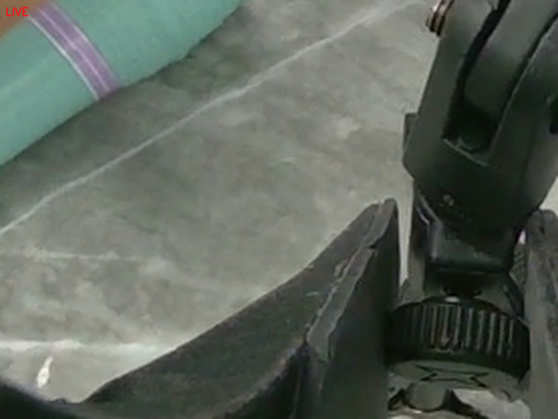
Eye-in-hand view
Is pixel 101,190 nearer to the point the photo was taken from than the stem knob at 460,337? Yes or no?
No.
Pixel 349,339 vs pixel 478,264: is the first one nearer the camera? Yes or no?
Yes.
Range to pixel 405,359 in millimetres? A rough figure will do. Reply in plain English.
The camera is separated from pixel 405,359 by 126 mm.
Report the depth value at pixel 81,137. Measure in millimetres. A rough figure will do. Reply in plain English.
Looking through the camera, pixel 81,137 is about 330 mm away.
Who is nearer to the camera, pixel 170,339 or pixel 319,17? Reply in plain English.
Between pixel 319,17 and pixel 170,339, the nearer to the camera turns out to be pixel 170,339.
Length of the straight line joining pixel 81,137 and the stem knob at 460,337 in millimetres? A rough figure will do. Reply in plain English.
The 3D distance between pixel 81,137 and the stem knob at 460,337 comes to 230 mm.
